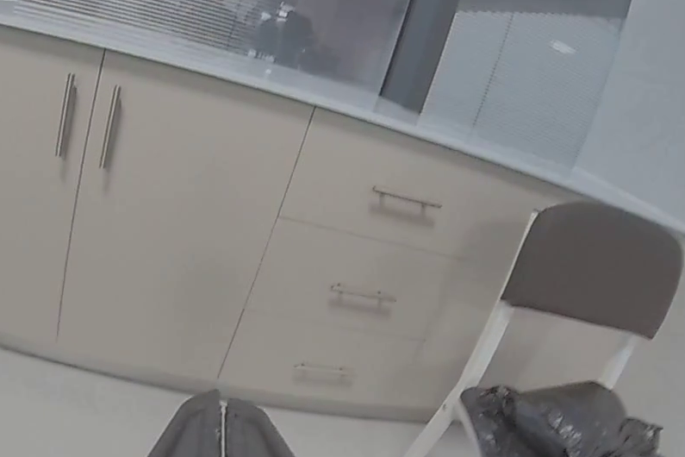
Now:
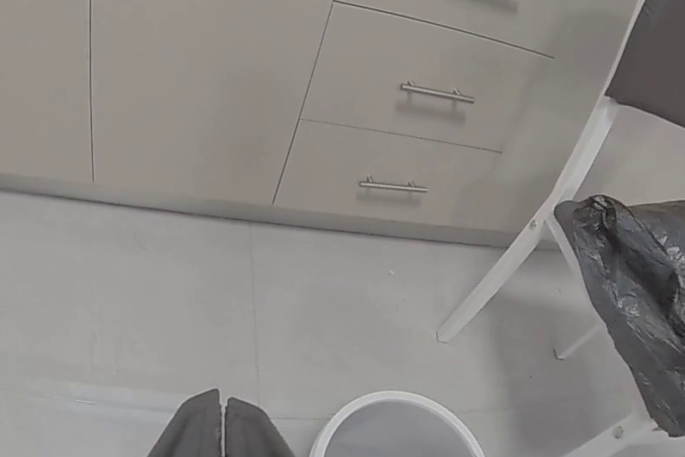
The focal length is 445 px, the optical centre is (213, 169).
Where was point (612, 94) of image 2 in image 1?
[506, 298]
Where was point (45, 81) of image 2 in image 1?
[27, 253]
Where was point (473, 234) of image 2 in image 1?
[398, 411]
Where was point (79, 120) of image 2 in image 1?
[52, 290]
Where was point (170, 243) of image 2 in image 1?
[119, 408]
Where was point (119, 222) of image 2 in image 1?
[73, 383]
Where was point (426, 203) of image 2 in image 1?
[357, 385]
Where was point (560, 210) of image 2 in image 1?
[466, 396]
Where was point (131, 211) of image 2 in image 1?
[86, 374]
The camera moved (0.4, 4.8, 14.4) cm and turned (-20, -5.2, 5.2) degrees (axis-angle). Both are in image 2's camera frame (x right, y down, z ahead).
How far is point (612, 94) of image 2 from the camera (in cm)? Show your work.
Same point in image 1: (506, 298)
Lens distortion: too large to triangulate
Depth: about 47.3 cm
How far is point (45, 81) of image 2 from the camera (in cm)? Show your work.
Same point in image 1: (27, 253)
Lens distortion: too large to triangulate
Depth: about 75.1 cm
